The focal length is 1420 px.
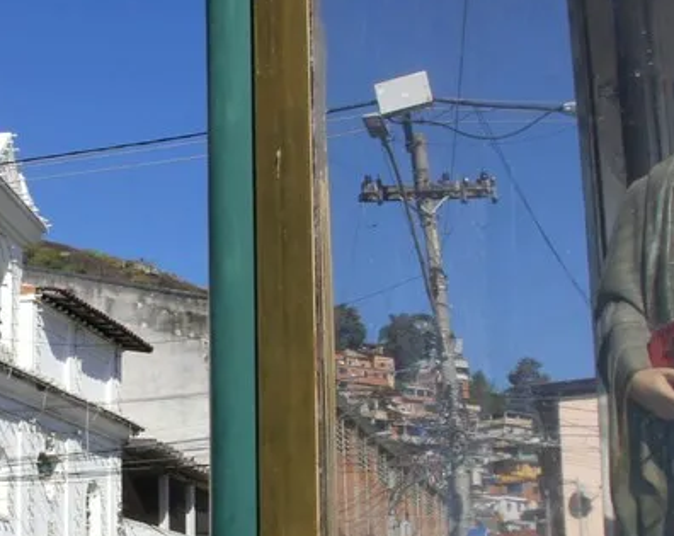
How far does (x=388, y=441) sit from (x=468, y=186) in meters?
0.32

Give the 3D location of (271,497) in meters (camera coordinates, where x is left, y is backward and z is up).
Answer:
(0.07, -1.54, -0.25)

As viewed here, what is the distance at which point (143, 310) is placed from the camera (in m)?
33.4

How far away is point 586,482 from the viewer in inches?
62.8

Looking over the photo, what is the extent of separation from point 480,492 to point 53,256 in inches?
2329

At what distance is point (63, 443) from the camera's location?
78.6ft

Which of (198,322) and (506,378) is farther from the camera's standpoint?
(198,322)

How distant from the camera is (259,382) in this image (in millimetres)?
1585

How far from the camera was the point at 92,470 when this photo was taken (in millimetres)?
24649

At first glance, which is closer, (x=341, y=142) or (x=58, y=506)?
(x=341, y=142)

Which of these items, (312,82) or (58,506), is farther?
(58,506)

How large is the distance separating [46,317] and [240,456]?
23.0m

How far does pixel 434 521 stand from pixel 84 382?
79.0ft

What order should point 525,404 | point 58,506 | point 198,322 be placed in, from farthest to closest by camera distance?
point 198,322, point 58,506, point 525,404

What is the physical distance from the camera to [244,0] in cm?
172

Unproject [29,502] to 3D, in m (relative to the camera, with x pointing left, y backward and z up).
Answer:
(4.92, -22.42, -3.77)

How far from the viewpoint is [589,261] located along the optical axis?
67.7 inches

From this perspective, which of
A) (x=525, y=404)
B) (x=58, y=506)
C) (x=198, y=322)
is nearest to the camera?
(x=525, y=404)

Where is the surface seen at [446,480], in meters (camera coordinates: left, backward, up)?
(-0.13, -1.64, -0.24)

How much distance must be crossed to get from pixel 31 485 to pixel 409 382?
21.7 metres

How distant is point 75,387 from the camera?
81.2ft

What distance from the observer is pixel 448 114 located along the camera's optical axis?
68.9 inches

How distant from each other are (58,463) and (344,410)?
2270 centimetres
